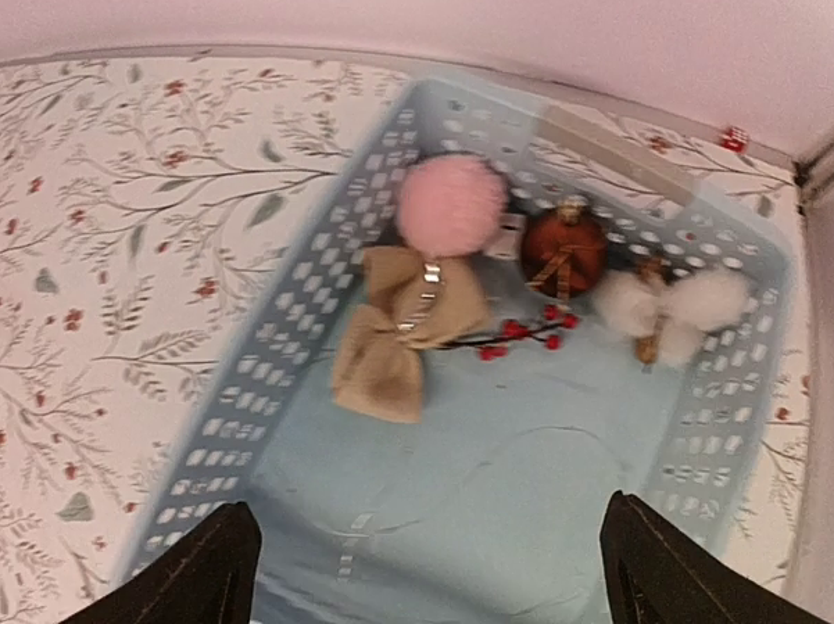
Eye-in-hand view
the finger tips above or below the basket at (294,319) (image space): below
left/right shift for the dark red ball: 0.07 meters right
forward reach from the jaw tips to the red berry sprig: 0.15 meters
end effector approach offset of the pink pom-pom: 0.16 meters
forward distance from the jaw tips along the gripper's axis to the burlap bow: 0.14 meters
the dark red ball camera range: 0.23 meters
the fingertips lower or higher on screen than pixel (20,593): higher
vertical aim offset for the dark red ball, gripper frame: 0.01 meters up
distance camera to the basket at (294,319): 0.20 meters
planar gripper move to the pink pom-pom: 0.01 meters right / 0.03 meters up
